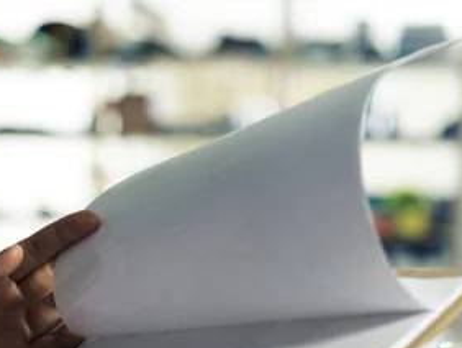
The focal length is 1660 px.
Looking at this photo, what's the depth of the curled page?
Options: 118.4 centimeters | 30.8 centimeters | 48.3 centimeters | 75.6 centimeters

75.6 centimeters

